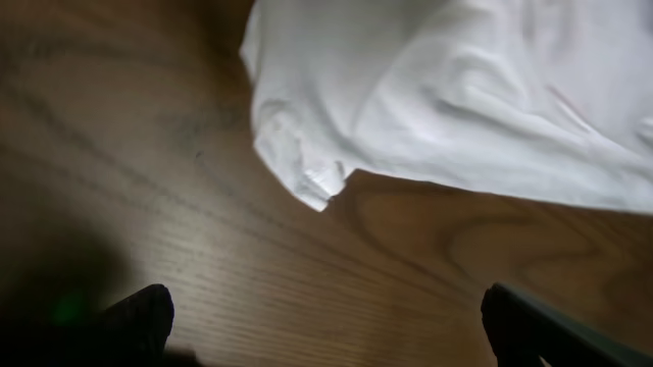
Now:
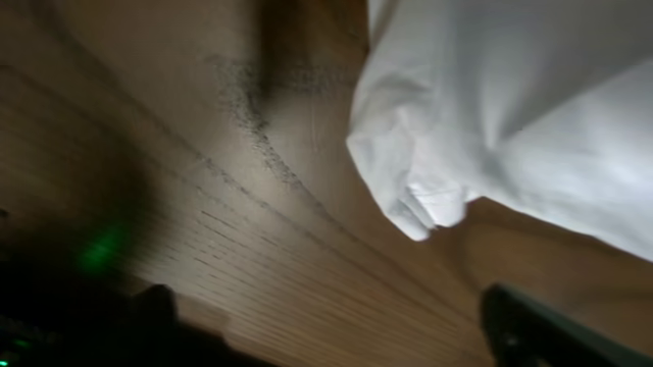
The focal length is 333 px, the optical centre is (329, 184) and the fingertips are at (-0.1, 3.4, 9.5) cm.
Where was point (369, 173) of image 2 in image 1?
[275, 166]
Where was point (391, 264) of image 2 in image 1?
[313, 239]
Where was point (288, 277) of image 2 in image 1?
[240, 274]
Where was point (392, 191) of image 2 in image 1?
[293, 176]
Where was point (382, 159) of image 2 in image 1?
[280, 154]
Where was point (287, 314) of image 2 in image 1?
[246, 311]
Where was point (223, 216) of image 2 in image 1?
[180, 232]
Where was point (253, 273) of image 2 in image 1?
[212, 277]
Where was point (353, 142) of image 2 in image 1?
[258, 144]
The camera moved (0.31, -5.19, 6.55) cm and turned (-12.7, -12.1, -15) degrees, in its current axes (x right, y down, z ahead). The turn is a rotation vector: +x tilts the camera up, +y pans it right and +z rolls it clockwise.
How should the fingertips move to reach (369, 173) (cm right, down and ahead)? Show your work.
Same point in image 1: (275, 166)
Lens distortion: small
Corrected for the turn = (275, 166) rotated by (12.7, 12.1, 15) degrees = (361, 86)
Shift in y = 86 − 173 = -87 px
Pixels from centre = 86 − 184 = -98 px
Depth = (focal length × move down − pixels from centre × move ahead) / shift = (333 × (-5.19) − (-98) × 6.55) / (-87) = (-1728.27 − (-641.9)) / (-87) = -1086.37 / (-87) = 12.5 cm
Right of the camera = (x − centre x) × depth / focal length = (369 − 329) × 12.5 / 333 = 1.5 cm
Down from the camera = (y − centre y) × depth / focal length = (173 − 184) × 12.5 / 333 = -0.4 cm
From the fingertips = (right, down, depth) − fingertips = (1.5, -0.4, 12.5) − (-0.1, 3.4, 9.5) = (1.6, -3.8, 3.0) cm
Between the fingers? no
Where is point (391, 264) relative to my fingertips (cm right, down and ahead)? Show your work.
Same point in image 1: (313, 239)
Lens distortion: small
Corrected for the turn = (313, 239) rotated by (12.7, 12.1, 15) degrees = (379, 169)
Shift in y = 169 − 264 = -95 px
Pixels from centre = 169 − 184 = -15 px
Depth = (focal length × move down − pixels from centre × move ahead) / shift = (333 × (-5.19) − (-15) × 6.55) / (-95) = (-1728.27 − (-98.25)) / (-95) = -1630.02 / (-95) = 17.2 cm
Right of the camera = (x − centre x) × depth / focal length = (391 − 329) × 17.2 / 333 = 3.2 cm
Down from the camera = (y − centre y) × depth / focal length = (264 − 184) × 17.2 / 333 = 4.1 cm
From the fingertips = (right, down, depth) − fingertips = (3.2, 4.1, 17.2) − (-0.1, 3.4, 9.5) = (3.3, 0.7, 7.7) cm
Between the fingers? no
